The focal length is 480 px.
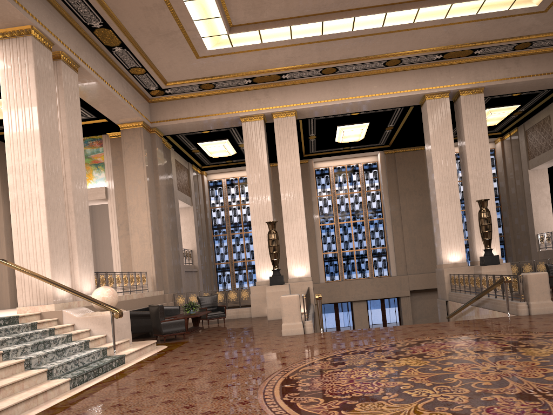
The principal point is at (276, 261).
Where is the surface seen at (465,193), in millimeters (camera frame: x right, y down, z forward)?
(5970, -2174, 15007)

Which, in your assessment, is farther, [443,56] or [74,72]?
[443,56]

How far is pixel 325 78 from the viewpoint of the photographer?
14.8 m

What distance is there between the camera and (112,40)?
1144 centimetres

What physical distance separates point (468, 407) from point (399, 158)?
61.5ft

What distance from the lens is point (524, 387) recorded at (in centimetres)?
439

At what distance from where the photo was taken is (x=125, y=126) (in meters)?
14.7

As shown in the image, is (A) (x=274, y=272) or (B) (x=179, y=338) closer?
(B) (x=179, y=338)

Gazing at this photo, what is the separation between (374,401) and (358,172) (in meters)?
18.8

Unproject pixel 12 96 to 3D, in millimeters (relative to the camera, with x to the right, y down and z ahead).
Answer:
(-5004, -3124, 9006)

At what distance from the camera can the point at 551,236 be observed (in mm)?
18899

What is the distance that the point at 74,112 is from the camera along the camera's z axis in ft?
34.1

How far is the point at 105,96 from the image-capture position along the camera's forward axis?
41.3ft

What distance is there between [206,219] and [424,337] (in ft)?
51.4

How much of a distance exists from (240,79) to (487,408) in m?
12.8

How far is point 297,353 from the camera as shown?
742 cm

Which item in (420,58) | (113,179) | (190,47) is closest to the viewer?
(190,47)

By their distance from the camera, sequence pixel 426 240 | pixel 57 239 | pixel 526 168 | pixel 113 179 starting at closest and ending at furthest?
pixel 57 239, pixel 113 179, pixel 526 168, pixel 426 240

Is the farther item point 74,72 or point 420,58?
point 420,58

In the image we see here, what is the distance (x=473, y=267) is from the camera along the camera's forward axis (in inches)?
534

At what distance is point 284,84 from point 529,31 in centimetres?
702

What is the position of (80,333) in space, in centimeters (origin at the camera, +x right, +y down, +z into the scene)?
(-347, 125, 841)

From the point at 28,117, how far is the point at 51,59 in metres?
1.53
